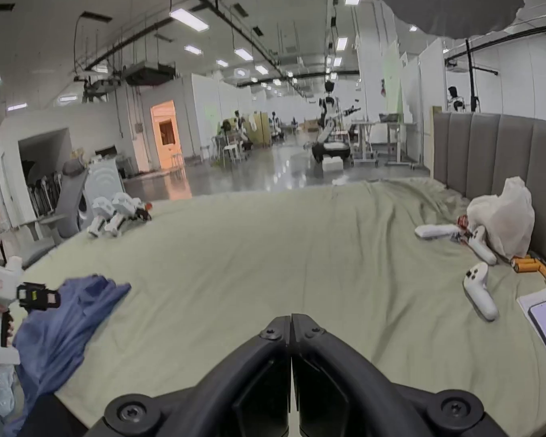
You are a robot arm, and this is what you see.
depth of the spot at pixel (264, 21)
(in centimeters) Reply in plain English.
The spot at pixel (264, 21) is at a depth of 597.8 cm.
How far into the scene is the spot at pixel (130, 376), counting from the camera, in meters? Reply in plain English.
The distance between the lens and the spot at pixel (130, 376) is 0.282 m.
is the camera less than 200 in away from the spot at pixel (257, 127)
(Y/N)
N.
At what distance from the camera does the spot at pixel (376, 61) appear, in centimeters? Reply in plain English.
The spot at pixel (376, 61) sits 454.6 cm from the camera.
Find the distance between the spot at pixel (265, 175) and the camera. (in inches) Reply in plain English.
The distance from the camera to the spot at pixel (265, 175) is 153.9 in.
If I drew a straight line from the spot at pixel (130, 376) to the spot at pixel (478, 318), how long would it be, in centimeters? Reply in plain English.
The Euclidean distance from the spot at pixel (130, 376) to the spot at pixel (478, 318) measures 62.0 cm.
